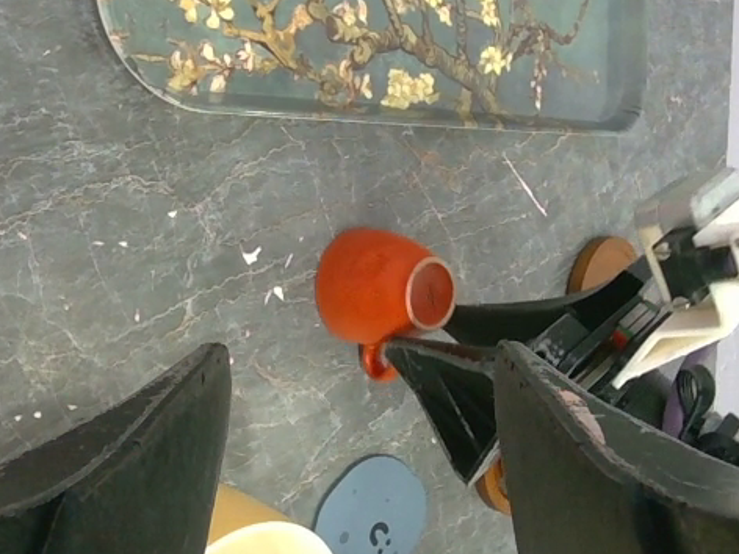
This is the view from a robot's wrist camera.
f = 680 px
Between the surface at (497, 507) and the surface at (332, 370), the nearer to the camera turns out to be the surface at (332, 370).
The camera is separated from the surface at (379, 354) by 38 cm.
Between the surface at (619, 354) and the surface at (268, 99), the object deeper in the scene is the surface at (268, 99).
The range from the camera to the surface at (96, 46) is 28 cm.
Looking through the camera, the surface at (193, 135) is about 31 cm away.
Measured point to point, the surface at (497, 507) and the surface at (619, 354) are 26 cm apart.
Taking depth into account, the surface at (268, 99) and the surface at (379, 354) are 15 cm apart.
